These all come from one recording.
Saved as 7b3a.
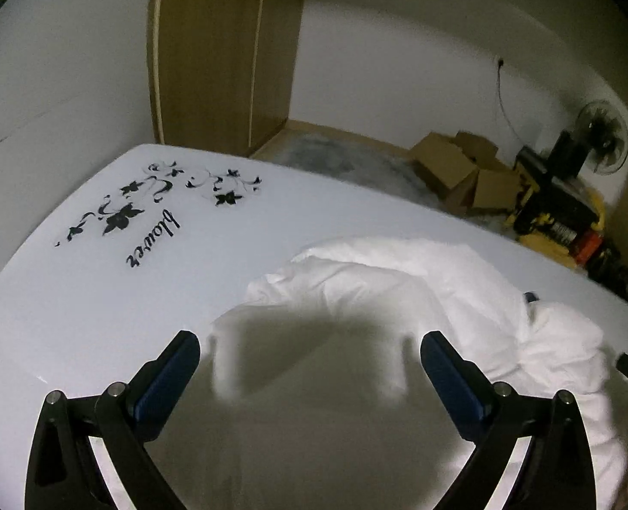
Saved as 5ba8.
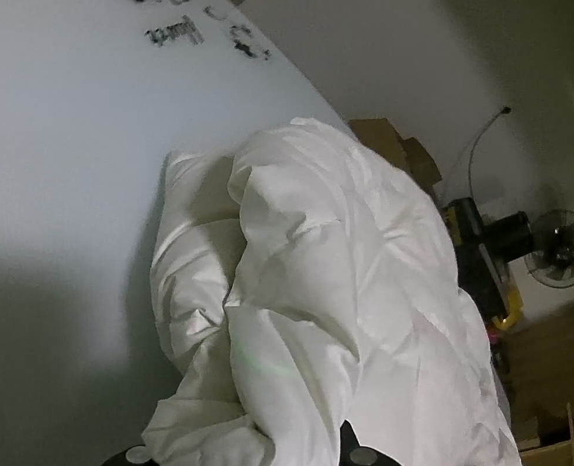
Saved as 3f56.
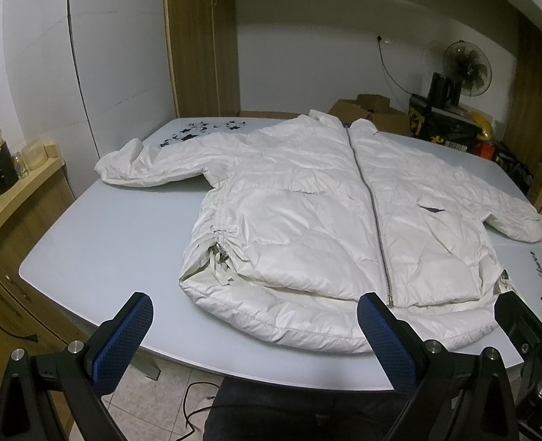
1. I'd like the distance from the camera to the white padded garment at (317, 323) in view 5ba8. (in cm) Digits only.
9
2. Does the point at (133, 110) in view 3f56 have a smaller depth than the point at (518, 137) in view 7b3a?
Yes.
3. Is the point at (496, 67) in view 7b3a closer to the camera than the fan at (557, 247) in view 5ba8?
Yes.
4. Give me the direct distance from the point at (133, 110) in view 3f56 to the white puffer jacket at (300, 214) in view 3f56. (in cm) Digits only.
70
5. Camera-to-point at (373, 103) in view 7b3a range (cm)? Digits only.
135
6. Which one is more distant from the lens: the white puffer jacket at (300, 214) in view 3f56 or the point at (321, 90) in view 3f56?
point at (321, 90) in view 3f56
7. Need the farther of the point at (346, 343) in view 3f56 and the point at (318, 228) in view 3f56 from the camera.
point at (318, 228) in view 3f56
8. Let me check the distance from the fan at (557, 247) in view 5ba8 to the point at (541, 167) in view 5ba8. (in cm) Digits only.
43
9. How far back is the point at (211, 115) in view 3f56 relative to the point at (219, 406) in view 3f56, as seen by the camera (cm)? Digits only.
108
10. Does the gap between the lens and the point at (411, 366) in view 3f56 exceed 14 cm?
No.
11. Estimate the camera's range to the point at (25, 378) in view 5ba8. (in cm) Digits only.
10
